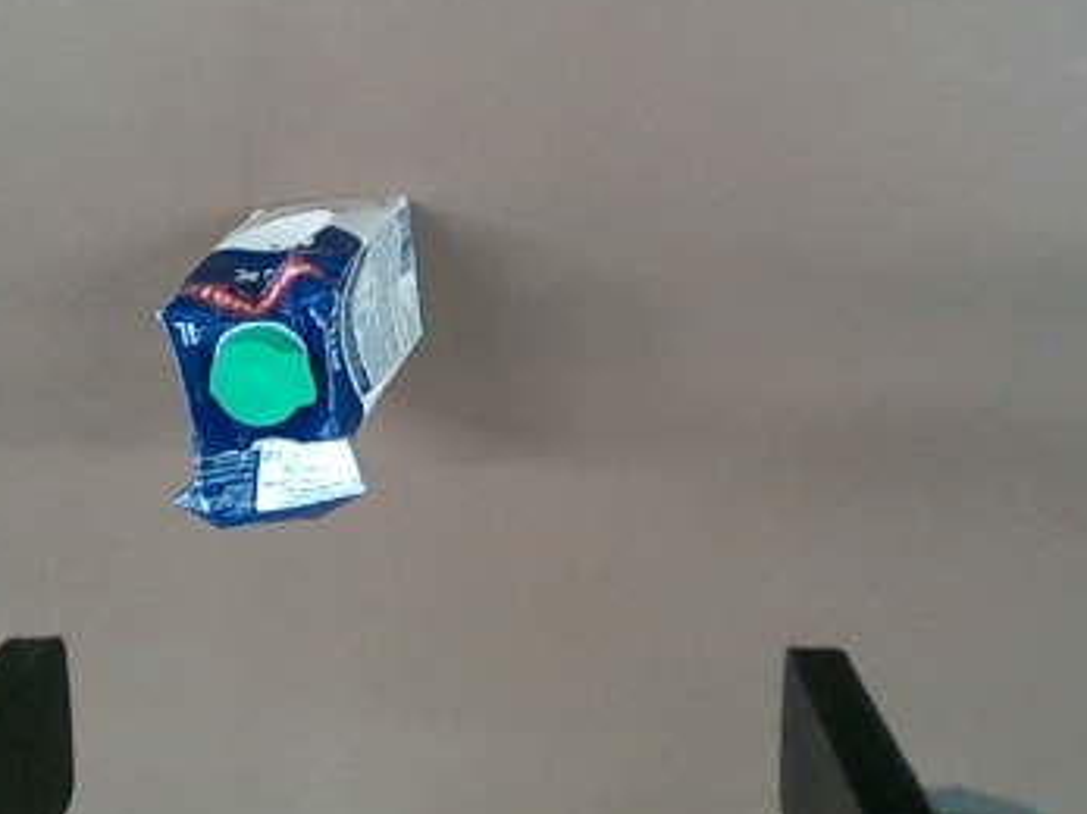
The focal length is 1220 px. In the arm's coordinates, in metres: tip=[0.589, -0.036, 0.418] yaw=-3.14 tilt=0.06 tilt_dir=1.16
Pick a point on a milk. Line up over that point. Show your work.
Milk: pixel (283, 361)
Spot straight below the gripper: (506, 216)
Gap right in the picture ~ -0.067 m
Gap up in the picture ~ -0.018 m
Picture right, in the arm's axes = (cos(yaw), sin(yaw)) = (cos(-3.14), sin(-3.14)) = (-1.000, -0.002)
Picture up, in the arm's axes = (-sin(yaw), cos(yaw)) = (0.002, -1.000)
Move = gap right * picture right + gap up * picture up = -0.067 * (-1.000, -0.002) + (-0.018) * (0.002, -1.000) = (0.067, 0.018) m
New position = tip + move = (0.589, -0.036) + (0.067, 0.018) = (0.656, -0.018) m
Length of the move = sqrt(0.067**2 + 0.018**2) = 0.069 m
Lined up already (within 0.02 m)? 0.069 >= 0.02, so no
